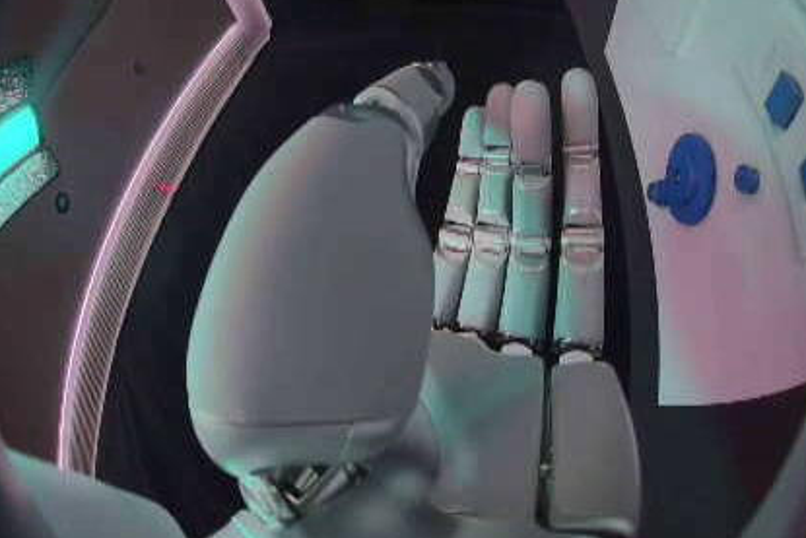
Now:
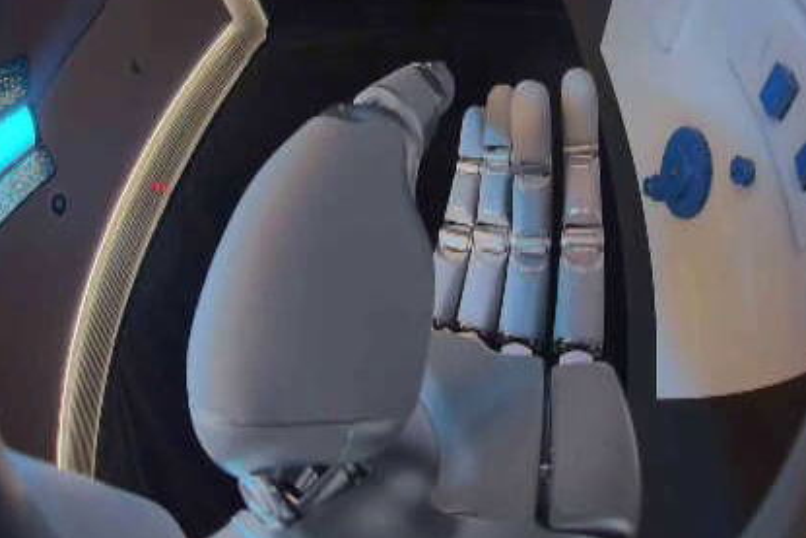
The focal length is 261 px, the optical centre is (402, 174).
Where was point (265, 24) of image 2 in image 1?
[268, 25]
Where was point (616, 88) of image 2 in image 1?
[620, 90]
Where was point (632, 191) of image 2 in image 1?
[635, 195]
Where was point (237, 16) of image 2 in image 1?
[241, 17]
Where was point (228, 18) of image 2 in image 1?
[231, 19]
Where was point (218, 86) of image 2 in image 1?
[221, 87]
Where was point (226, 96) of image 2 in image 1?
[229, 96]
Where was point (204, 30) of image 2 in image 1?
[208, 31]
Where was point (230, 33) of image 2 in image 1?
[233, 35]
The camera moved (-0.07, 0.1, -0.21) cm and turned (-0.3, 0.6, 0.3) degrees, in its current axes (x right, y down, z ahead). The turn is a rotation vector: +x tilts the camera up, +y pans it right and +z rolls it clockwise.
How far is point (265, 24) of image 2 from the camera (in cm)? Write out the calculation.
In image 1: (268, 25)
Lens distortion: too large to triangulate
Depth by eye ≈ 152.1 cm
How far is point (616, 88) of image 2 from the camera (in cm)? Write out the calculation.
In image 1: (620, 90)
Lens distortion: too large to triangulate
Depth by eye ≈ 28.4 cm
